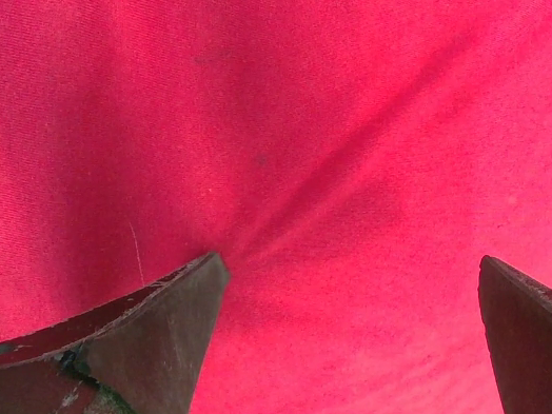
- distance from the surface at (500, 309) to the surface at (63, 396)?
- 4.1 inches
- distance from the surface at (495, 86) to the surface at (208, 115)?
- 4.2 inches
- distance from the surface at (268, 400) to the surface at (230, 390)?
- 0.7 inches
